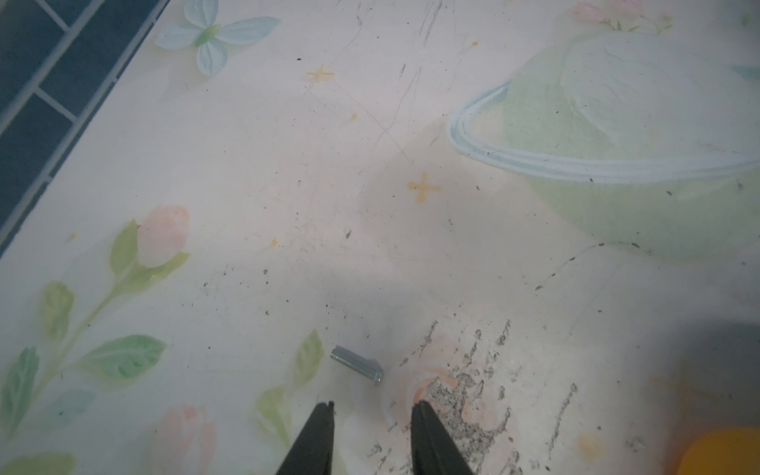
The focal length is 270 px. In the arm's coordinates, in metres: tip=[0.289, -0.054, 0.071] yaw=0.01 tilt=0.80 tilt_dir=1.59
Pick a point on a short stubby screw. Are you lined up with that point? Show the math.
Short stubby screw: at (357, 365)
Where the gripper would land if it went straight down: (372, 384)
Error right in the picture ≈ -0.010 m
Error up in the picture ≈ 0.009 m
Picture right, in the arm's axes = (cos(yaw), sin(yaw)) = (cos(0.01), sin(0.01)) = (1.000, 0.010)
Picture up, in the arm's axes = (-sin(yaw), cos(yaw)) = (-0.010, 1.000)
Move = error right × picture right + error up × picture up = -0.010 × (1.000, 0.010) + 0.009 × (-0.010, 1.000) = (-0.010, 0.009) m
Goal = tip + move = (0.289, -0.054) + (-0.010, 0.009) = (0.279, -0.045) m
Distance to move = √((-0.010)² + 0.009²) = 0.013 m
Lined up (within 0.02 m)? 0.013 < 0.02, so yes
